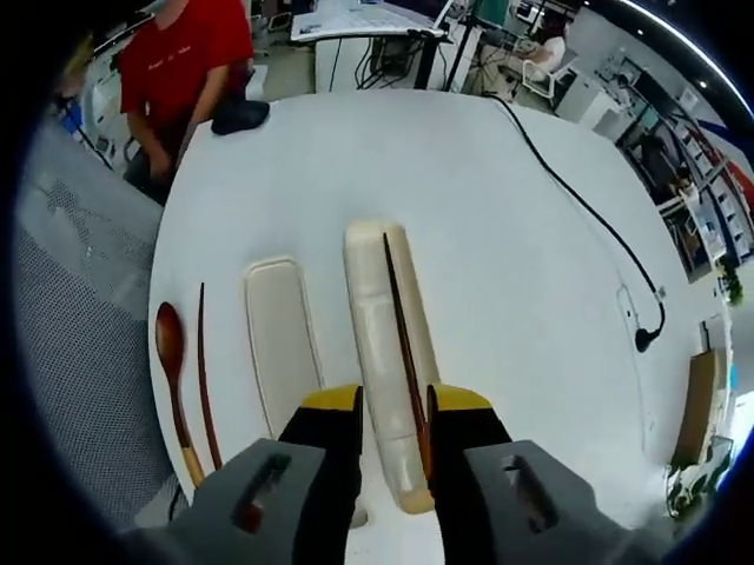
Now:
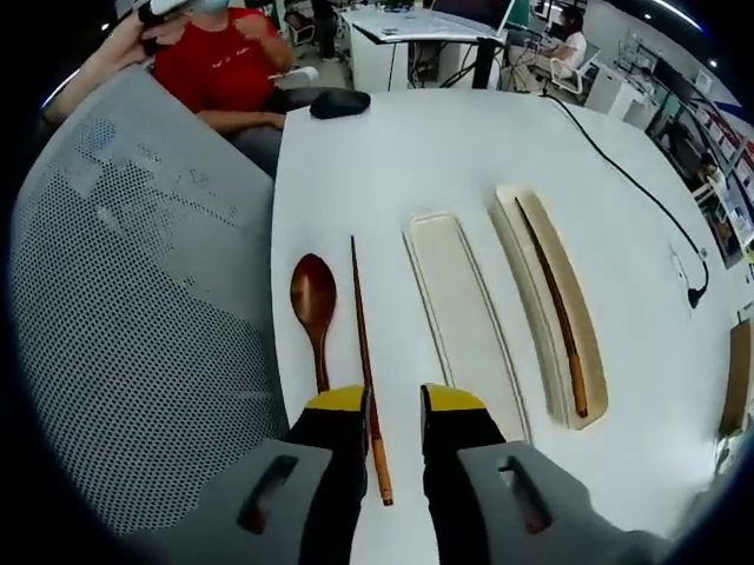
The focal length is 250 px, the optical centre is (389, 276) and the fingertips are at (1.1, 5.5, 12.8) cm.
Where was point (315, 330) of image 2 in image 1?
[170, 371]
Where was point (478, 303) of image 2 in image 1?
[306, 357]
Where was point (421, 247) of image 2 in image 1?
[255, 298]
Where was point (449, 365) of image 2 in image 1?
[270, 415]
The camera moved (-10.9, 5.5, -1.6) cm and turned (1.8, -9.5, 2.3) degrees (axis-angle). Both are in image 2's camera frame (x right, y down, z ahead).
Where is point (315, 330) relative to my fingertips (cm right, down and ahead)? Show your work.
In image 1: (170, 371)
Lens distortion: too large to triangulate
Estimated depth ≈ 18.9 cm
Right of the camera ≈ -5.9 cm
Down from the camera ≈ 4.3 cm
Offset = (right, down, depth) - fingertips = (-5.9, 4.3, 18.9) - (1.1, 5.5, 12.8) = (-7.0, -1.2, 6.1) cm
Between the fingers? no
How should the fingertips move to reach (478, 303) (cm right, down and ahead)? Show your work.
In image 1: (306, 357)
Lens distortion: too large to triangulate
Estimated depth ≈ 20.1 cm
Right of the camera ≈ 7.6 cm
Down from the camera ≈ 2.3 cm
Offset = (right, down, depth) - fingertips = (7.6, 2.3, 20.1) - (1.1, 5.5, 12.8) = (6.5, -3.2, 7.3) cm
Between the fingers? no
